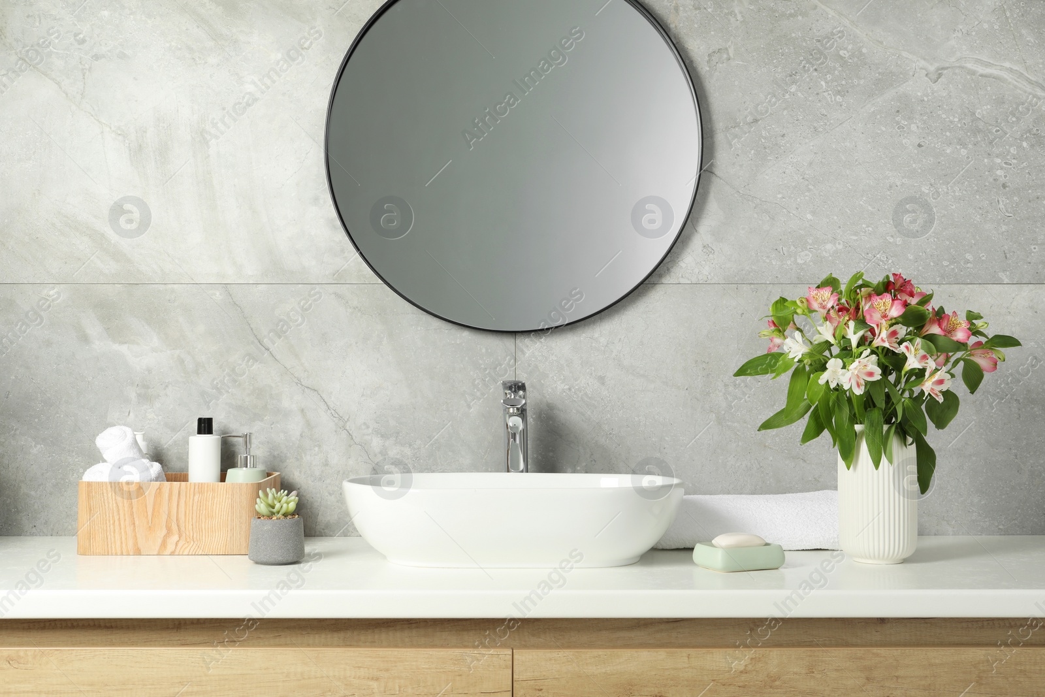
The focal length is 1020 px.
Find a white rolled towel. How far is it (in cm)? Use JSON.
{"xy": [757, 518], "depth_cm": 168.4}
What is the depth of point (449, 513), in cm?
146.7
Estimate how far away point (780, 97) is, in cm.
191.9
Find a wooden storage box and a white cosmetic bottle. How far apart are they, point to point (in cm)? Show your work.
Wooden storage box: pixel (166, 517), depth ≈ 166.1 cm
White cosmetic bottle: pixel (205, 453), depth ≈ 177.4 cm
Difference in the image plane ≈ 9.6 cm
Depth difference = 177.4 - 166.1 = 11.3 cm
Straight-line distance = √(difference in the image plane² + depth difference²) = √(9.6² + 11.3²) = 14.8 cm
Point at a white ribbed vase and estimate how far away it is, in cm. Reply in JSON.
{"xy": [878, 505], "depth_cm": 158.7}
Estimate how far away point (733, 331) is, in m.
1.899
